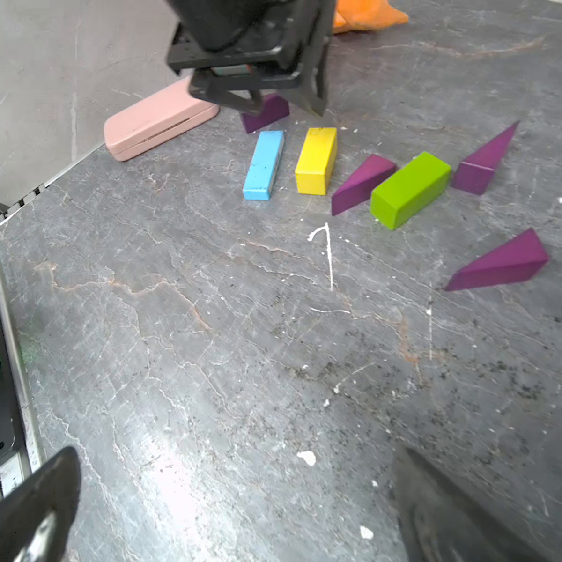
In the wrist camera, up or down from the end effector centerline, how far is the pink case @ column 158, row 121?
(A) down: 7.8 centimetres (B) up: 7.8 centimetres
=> B
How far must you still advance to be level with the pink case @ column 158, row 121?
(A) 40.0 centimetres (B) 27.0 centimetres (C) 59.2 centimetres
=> A
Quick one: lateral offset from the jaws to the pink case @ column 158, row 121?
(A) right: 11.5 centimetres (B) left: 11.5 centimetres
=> B
